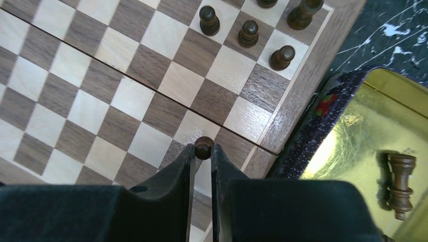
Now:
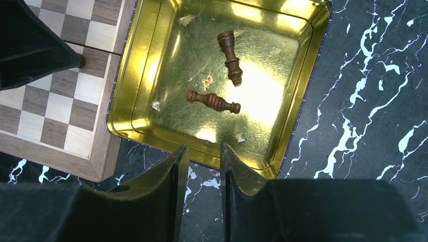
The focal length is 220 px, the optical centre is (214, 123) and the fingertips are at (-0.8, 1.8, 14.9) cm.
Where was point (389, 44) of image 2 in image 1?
out of view
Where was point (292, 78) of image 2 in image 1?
out of view
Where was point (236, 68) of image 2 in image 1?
[407, 202]
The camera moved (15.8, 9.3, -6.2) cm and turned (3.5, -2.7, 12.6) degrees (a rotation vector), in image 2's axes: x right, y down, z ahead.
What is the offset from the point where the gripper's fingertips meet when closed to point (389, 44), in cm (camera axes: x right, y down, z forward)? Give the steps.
Same point in image 1: out of view, so can't triangulate
Estimated depth ≈ 22.5 cm
Right of the camera ≈ 18.2 cm
Down from the camera ≈ -8.2 cm
From the fingertips = (right, down, depth) - fingertips = (18.2, -8.2, 22.5) - (-0.8, 1.8, 14.9) = (19.0, -10.0, 7.6) cm
Is that point where the fingertips would close? no
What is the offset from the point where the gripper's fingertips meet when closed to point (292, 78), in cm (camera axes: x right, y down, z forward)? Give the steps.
Same point in image 1: out of view, so can't triangulate
Estimated depth ≈ 23.3 cm
Right of the camera ≈ 8.4 cm
Down from the camera ≈ -4.7 cm
From the fingertips = (right, down, depth) - fingertips = (8.4, -4.7, 23.3) - (-0.8, 1.8, 14.9) = (9.2, -6.5, 8.4) cm
Is that point where the fingertips would close? no
